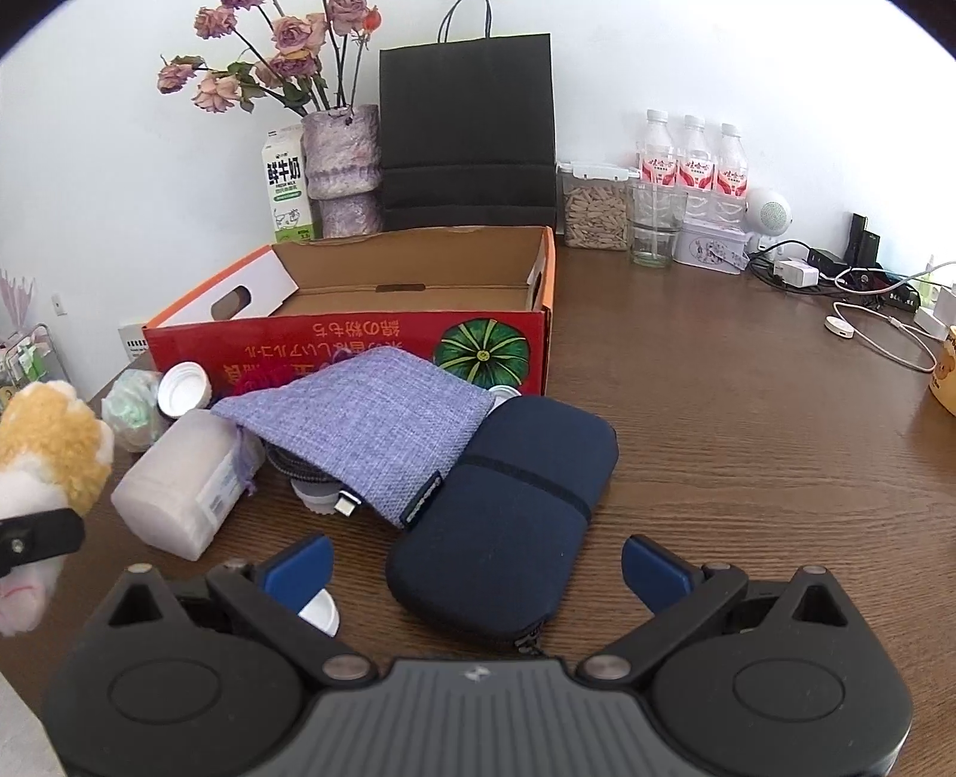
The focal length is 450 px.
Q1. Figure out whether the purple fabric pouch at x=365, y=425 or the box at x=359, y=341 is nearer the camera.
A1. the purple fabric pouch

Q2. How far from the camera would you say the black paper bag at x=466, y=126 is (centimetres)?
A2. 51.9 cm

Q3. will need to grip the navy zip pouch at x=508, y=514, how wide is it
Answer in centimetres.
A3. 6.9 cm

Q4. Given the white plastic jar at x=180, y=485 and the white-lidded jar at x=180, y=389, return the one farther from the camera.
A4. the white-lidded jar

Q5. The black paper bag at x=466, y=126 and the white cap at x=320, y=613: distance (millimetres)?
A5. 617 mm

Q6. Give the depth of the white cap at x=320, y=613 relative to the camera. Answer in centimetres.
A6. 17.1 cm

